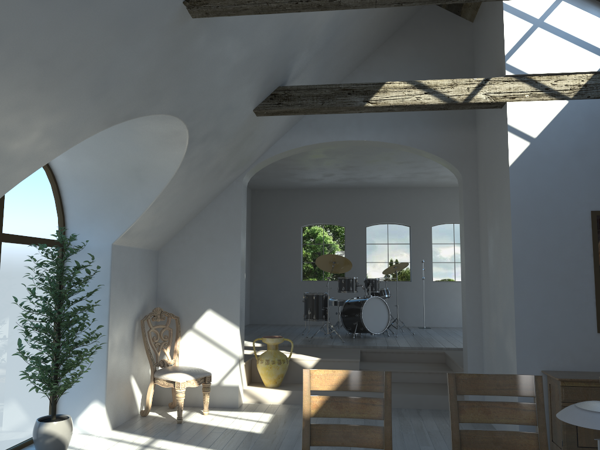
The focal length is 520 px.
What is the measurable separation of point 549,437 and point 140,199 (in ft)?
13.9

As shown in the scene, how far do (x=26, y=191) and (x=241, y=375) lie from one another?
311 cm

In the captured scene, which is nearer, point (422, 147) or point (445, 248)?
point (422, 147)

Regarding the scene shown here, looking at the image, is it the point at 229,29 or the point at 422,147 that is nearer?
the point at 229,29

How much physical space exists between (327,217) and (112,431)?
7037 millimetres

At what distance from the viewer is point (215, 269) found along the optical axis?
6.18 m

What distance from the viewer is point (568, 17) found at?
4.73m

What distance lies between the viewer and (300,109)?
16.4ft

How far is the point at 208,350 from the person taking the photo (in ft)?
20.0

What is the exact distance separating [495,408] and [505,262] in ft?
7.97

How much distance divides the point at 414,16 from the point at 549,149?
8.40 feet

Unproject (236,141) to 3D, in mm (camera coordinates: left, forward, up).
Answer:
(653, 5333, 857)

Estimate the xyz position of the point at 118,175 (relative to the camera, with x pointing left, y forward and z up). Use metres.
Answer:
(1.73, 4.95, 0.47)

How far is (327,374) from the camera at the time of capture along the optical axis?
2.76m

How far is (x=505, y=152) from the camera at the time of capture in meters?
4.77

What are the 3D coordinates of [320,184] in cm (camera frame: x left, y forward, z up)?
(-44, 1088, 84)

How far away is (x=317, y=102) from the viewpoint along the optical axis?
494cm

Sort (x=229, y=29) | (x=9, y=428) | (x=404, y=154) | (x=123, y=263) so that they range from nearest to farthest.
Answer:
(x=229, y=29) → (x=9, y=428) → (x=123, y=263) → (x=404, y=154)

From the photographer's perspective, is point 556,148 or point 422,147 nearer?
point 556,148

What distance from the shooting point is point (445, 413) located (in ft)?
18.9

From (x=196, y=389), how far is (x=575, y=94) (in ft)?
16.4

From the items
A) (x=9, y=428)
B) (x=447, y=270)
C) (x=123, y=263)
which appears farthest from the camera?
(x=447, y=270)

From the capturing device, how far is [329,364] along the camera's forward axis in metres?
6.61
